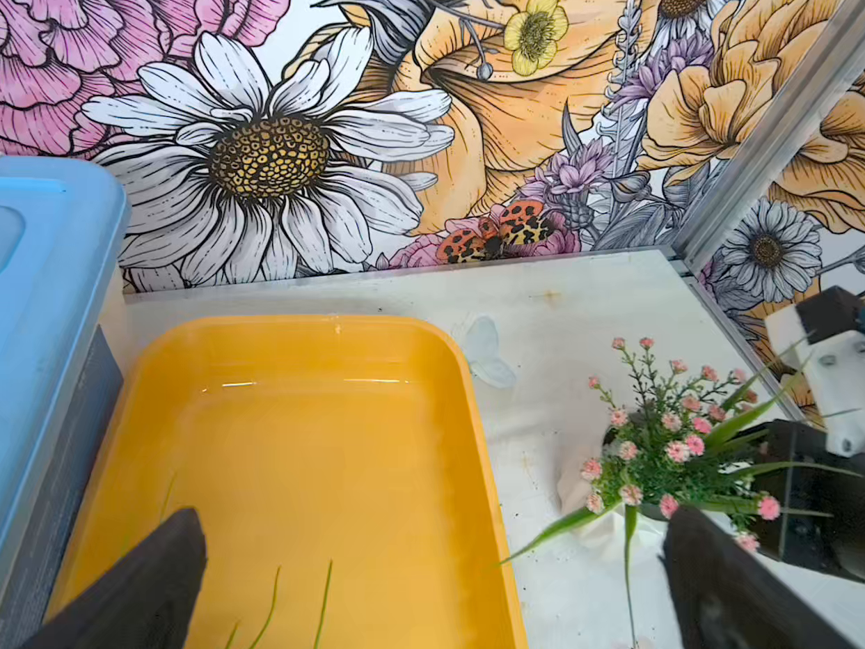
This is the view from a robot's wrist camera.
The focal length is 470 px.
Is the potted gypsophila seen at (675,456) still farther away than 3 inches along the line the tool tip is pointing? Yep.
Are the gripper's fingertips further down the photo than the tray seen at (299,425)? Yep.
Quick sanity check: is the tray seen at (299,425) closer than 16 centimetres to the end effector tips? Nope.
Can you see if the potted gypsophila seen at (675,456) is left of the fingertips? Nope.
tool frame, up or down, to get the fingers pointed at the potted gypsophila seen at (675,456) Down.
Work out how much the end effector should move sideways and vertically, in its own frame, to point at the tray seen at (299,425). 4.7 inches left, then 7.8 inches down.
